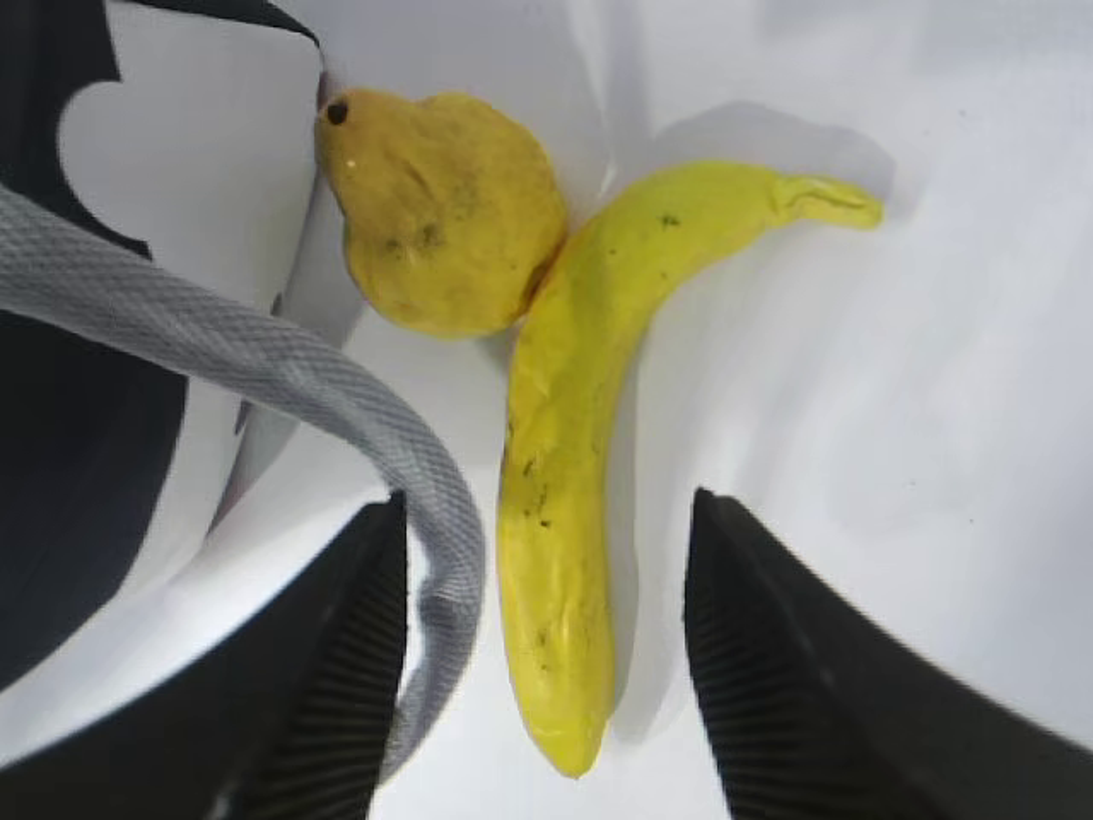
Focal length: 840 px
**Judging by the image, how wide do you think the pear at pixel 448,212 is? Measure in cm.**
6.4 cm

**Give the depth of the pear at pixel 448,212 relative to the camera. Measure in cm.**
22.9 cm

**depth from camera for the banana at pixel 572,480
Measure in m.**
0.241 m

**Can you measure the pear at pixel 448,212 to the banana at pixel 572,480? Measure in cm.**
8.3 cm

